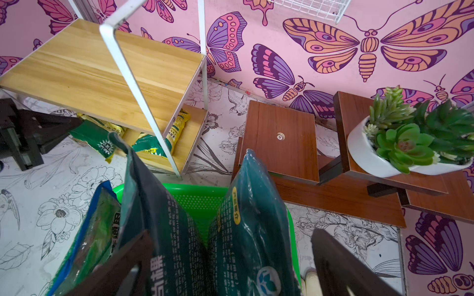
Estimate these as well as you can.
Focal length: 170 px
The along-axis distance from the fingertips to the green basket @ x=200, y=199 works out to 20.4cm.
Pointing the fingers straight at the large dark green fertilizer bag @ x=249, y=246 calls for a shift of 1.2cm right and 4.0cm down.
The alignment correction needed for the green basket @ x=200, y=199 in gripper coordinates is 7.1cm left and 16.5cm down.
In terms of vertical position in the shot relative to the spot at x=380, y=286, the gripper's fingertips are further up.
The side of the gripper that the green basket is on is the left.
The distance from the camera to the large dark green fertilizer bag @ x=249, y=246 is 13.4cm.
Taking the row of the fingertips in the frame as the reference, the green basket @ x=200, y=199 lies above it.
